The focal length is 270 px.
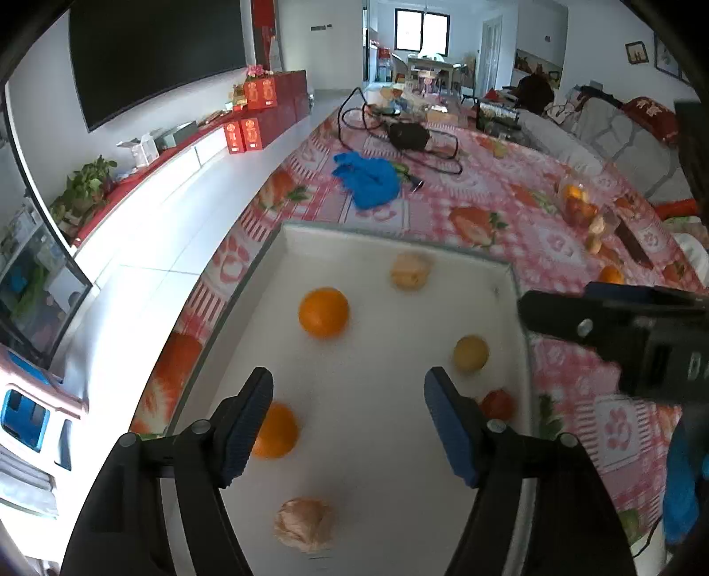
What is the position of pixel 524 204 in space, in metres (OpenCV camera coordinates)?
(0.267, -0.148, 0.329)

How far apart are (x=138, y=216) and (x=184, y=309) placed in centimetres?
150.7

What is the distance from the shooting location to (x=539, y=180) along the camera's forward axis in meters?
0.397

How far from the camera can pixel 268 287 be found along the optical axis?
0.742 feet

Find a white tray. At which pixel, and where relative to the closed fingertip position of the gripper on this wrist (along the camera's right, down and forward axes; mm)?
[389, 243], offset (35, -84, 91)

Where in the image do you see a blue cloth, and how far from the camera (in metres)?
[368, 180], 0.325 metres

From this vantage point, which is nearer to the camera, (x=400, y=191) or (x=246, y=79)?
(x=400, y=191)

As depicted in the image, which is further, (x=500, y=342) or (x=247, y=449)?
(x=500, y=342)

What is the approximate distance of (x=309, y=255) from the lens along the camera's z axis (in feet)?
0.816

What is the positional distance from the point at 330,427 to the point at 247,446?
0.089 metres

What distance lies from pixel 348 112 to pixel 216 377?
589 millimetres

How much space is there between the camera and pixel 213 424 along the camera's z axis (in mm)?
72

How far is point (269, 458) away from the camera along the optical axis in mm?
129

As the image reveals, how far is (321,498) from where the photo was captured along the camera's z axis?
0.128 metres

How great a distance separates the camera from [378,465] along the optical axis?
141 mm

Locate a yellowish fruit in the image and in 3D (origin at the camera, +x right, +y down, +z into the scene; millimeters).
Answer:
[471, 352], at (82, 34, 166)

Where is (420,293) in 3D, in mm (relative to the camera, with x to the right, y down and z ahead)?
(61, -8, 222)

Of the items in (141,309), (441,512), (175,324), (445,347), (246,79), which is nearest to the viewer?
(441,512)

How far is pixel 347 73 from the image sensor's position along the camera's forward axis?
323.1 centimetres

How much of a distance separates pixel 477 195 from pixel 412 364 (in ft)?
0.919
